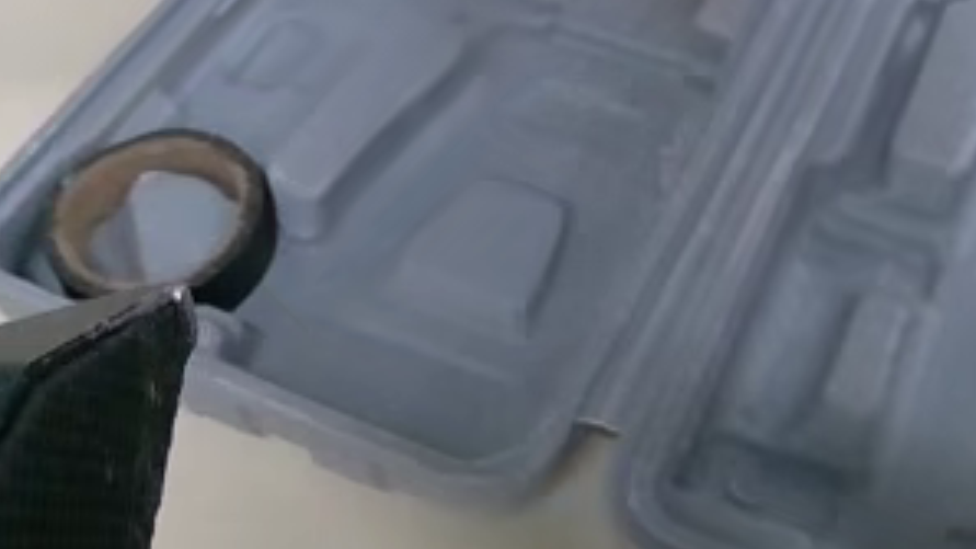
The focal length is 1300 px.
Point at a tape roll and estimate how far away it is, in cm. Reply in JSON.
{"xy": [100, 182], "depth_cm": 24.9}
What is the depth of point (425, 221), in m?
0.246
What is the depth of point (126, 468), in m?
0.087
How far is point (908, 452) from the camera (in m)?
0.219
